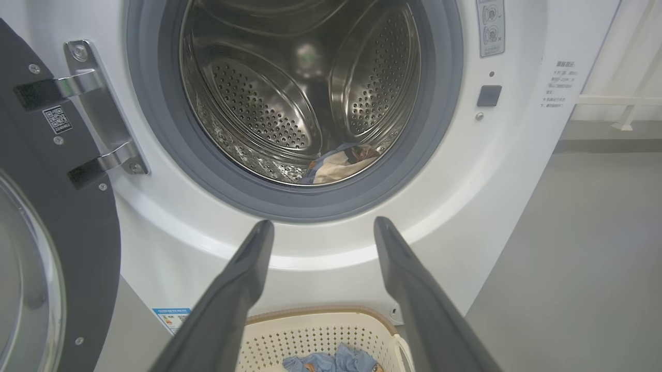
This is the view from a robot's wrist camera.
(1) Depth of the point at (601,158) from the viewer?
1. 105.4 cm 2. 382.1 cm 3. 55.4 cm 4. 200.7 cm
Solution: 1.
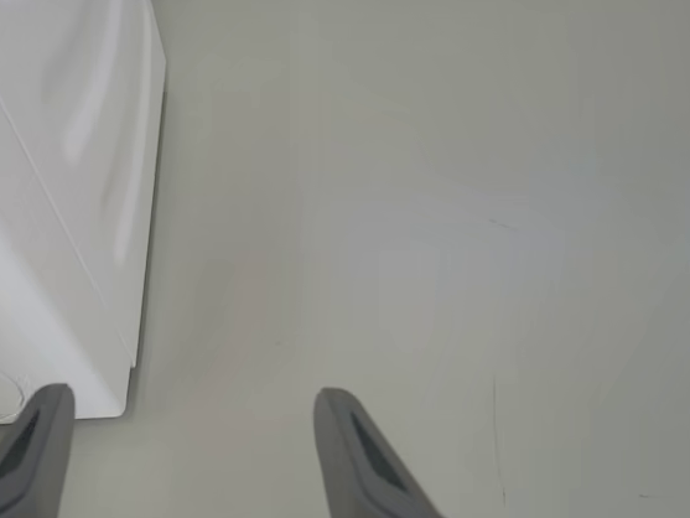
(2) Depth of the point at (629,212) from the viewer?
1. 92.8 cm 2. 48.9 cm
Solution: 2.
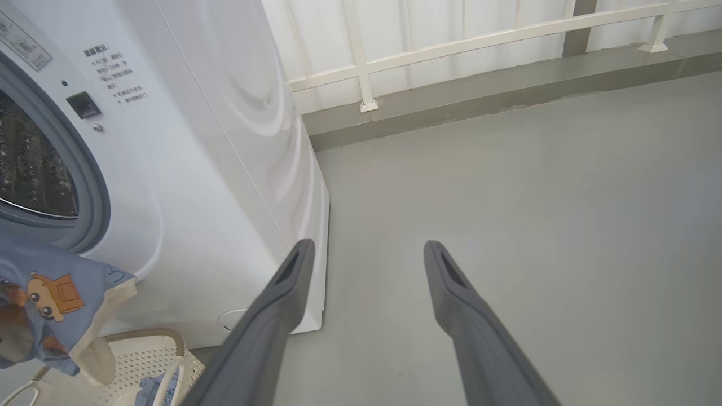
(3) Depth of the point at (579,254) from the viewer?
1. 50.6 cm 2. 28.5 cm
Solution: 1.
